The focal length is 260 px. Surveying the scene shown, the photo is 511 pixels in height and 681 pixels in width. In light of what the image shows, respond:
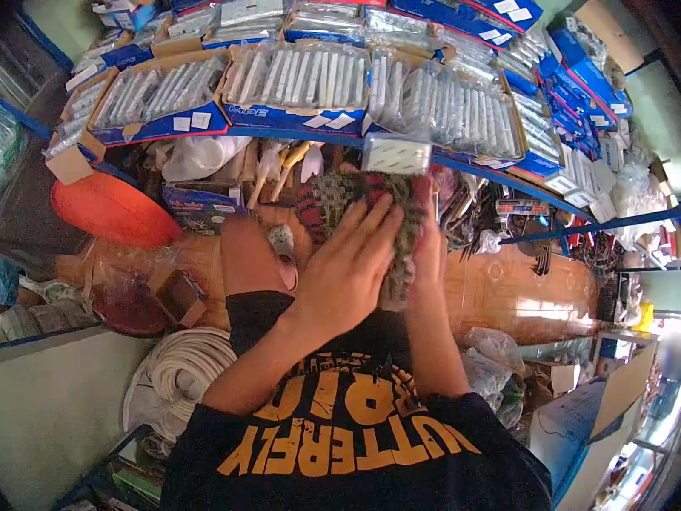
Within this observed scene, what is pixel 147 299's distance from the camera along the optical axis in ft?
2.820

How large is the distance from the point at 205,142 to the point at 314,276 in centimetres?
65.3

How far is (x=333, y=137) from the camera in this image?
0.399 m

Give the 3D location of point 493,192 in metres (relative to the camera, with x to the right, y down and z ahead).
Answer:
(0.663, -0.274, 0.977)

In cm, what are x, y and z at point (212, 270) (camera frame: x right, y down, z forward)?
(-55.1, 6.3, 103.7)

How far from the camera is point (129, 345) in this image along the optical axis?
755mm

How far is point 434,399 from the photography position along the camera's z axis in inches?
13.80

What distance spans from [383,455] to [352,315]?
0.501 ft

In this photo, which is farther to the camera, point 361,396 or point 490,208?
point 490,208

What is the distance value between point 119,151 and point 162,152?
6.85 inches

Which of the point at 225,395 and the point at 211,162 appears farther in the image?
the point at 211,162

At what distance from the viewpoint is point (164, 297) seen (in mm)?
904

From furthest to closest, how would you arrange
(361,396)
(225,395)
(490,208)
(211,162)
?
(490,208)
(211,162)
(361,396)
(225,395)

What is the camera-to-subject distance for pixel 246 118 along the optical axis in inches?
13.87

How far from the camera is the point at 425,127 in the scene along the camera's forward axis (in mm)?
338

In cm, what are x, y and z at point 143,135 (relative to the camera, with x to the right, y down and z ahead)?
(-33.8, -21.0, 32.3)

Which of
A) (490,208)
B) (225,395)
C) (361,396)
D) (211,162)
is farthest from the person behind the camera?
(490,208)

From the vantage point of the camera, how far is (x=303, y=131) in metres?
0.387

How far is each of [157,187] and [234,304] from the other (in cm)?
57.4

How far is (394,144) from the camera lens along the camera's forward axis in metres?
0.280

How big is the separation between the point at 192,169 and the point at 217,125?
478mm

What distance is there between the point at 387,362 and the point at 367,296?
27.3 cm
